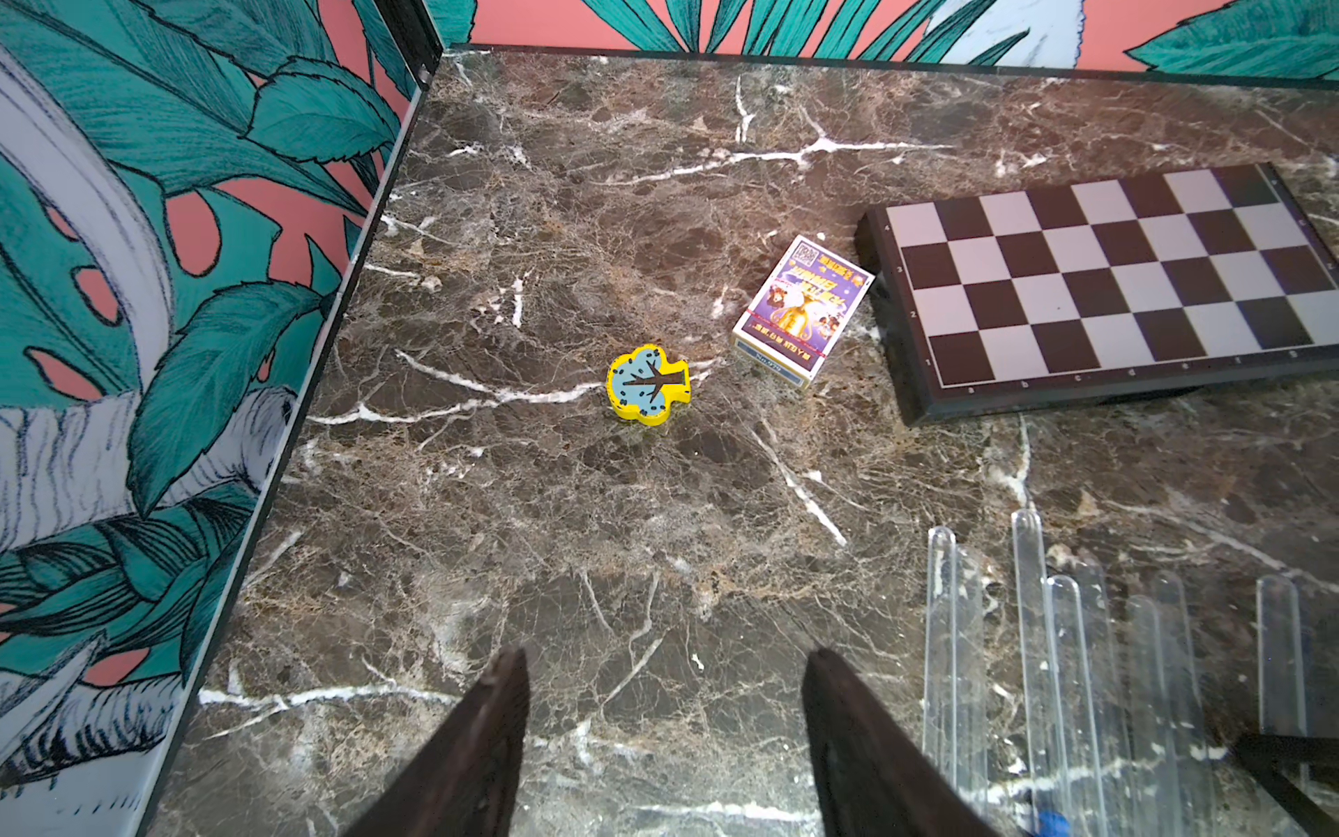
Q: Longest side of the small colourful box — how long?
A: 3.6 in
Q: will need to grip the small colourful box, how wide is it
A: 2.3 in
